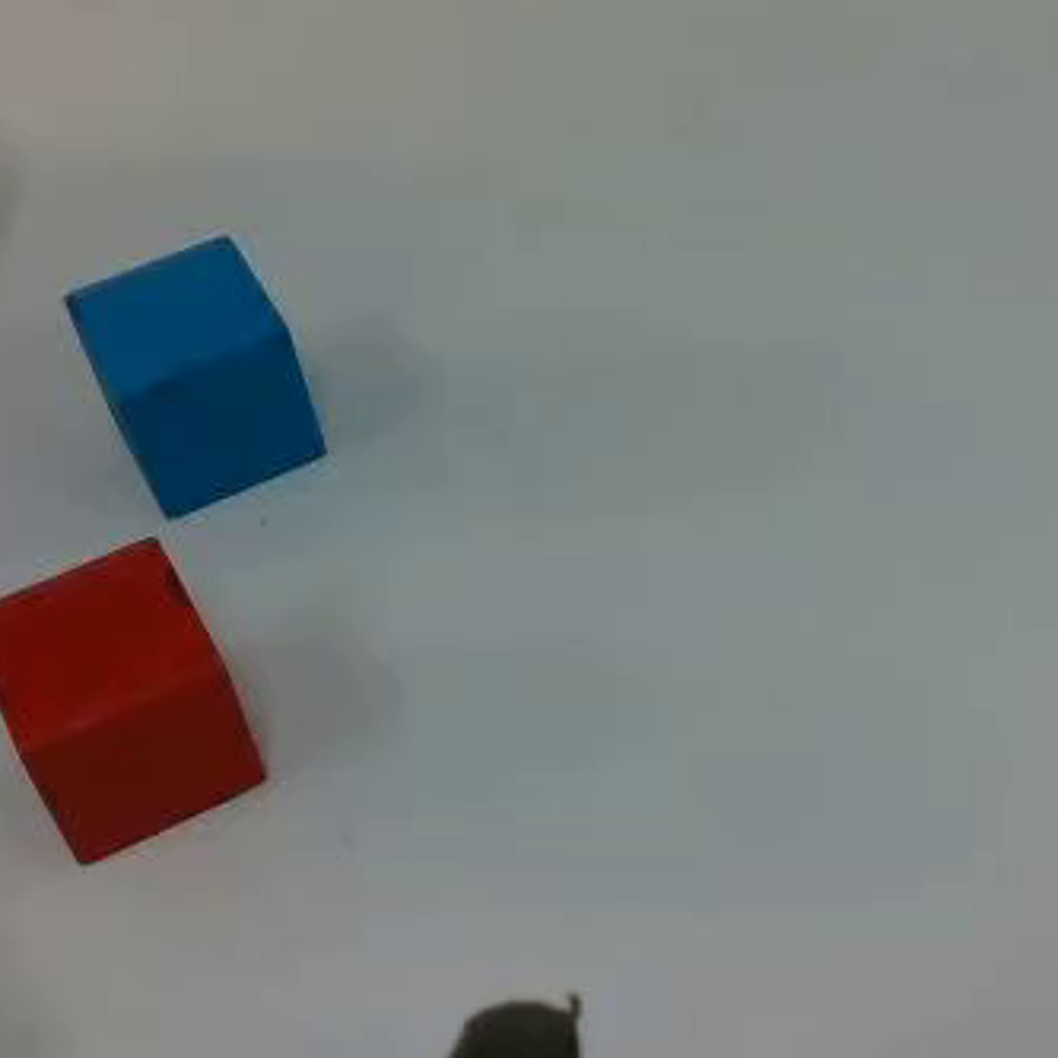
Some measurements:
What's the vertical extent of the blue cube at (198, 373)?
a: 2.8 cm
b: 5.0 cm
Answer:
b: 5.0 cm
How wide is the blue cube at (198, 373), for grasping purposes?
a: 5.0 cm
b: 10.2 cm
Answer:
a: 5.0 cm
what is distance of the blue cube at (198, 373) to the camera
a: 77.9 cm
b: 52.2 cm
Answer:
b: 52.2 cm
